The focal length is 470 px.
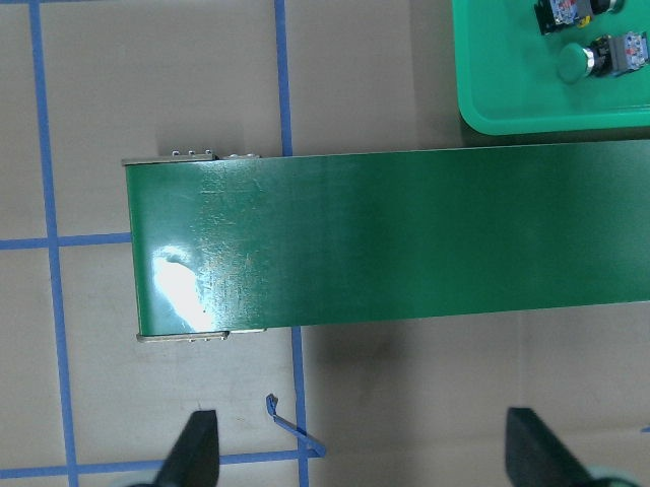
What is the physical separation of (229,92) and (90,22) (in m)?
0.15

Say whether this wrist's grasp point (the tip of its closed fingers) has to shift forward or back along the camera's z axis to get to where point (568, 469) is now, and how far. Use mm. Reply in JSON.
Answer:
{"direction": "back", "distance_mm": 49}

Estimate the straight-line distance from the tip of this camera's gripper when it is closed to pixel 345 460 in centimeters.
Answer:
38.8

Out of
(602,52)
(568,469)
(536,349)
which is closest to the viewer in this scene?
(568,469)

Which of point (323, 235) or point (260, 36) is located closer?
point (323, 235)

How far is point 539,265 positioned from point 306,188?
0.22 meters

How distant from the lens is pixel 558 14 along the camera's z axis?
0.45 meters

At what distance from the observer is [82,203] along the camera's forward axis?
476 mm

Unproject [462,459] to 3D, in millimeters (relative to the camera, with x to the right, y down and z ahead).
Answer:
(146, 237, 513)

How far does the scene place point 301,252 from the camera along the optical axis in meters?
0.42

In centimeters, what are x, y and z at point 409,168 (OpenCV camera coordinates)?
(7.1, -6.5, 41.5)

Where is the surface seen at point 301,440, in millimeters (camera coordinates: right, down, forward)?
(-30, 212, 501)

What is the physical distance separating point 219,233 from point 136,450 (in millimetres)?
265

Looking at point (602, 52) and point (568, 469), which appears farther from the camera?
point (602, 52)

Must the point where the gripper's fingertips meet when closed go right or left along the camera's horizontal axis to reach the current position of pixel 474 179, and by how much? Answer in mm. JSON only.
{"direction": "right", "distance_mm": 118}

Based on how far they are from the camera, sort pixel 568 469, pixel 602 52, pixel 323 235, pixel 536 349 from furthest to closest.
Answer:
pixel 536 349
pixel 602 52
pixel 323 235
pixel 568 469

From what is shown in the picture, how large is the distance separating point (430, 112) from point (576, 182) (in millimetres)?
157

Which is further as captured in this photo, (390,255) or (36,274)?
(36,274)

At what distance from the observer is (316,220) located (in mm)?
415

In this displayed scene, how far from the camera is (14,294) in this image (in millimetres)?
478

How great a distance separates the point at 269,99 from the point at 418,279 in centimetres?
23.5

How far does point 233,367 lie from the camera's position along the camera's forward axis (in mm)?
493

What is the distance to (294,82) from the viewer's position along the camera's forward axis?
18.85 inches

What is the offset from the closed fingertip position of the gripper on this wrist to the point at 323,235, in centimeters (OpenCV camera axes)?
(-1.7, -6.5, 25.6)

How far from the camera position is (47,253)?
477 millimetres

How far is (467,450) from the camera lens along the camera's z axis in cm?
51.3

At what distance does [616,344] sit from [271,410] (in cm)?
38.2
